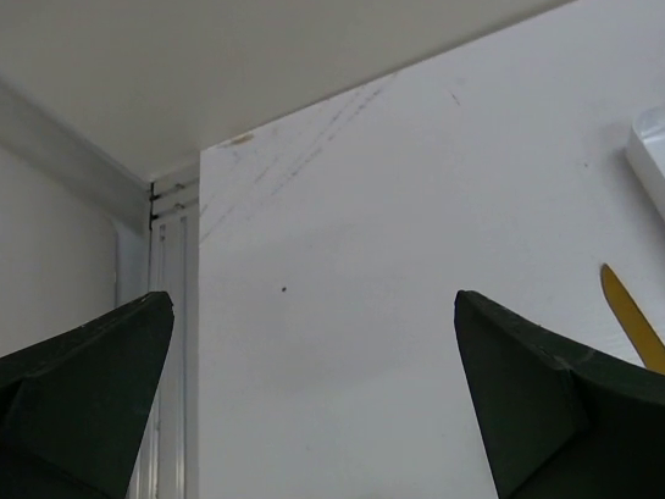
Where along the depth axis is the spot at pixel x=186, y=315, counting from the camera?
(1) 50 centimeters (2) 107 centimeters
1
Where along the depth axis is the spot at pixel x=588, y=68, counting from the camera?
(1) 43 centimeters (2) 237 centimeters (3) 75 centimeters (4) 133 centimeters
1
Where along the depth axis is the spot at pixel x=42, y=253, counting from the camera?
(1) 51 centimeters (2) 32 centimeters
1
Where along the depth axis is the spot at pixel x=172, y=94, counting from the camera?
(1) 157 centimeters (2) 89 centimeters (3) 28 centimeters (4) 50 centimeters
4
Where along the depth axis is the spot at pixel x=57, y=76, counting from the camera?
(1) 358 centimeters (2) 46 centimeters (3) 91 centimeters (4) 181 centimeters
2
